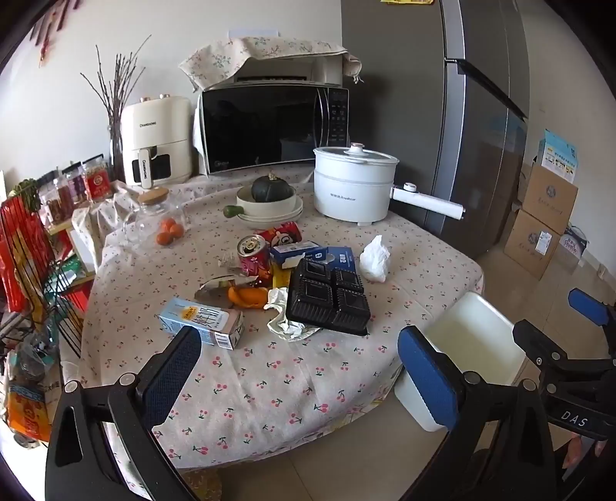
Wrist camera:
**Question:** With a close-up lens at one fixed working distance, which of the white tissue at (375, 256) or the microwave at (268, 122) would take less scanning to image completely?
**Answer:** the white tissue

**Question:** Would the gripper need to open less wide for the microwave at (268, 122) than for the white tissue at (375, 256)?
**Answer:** no

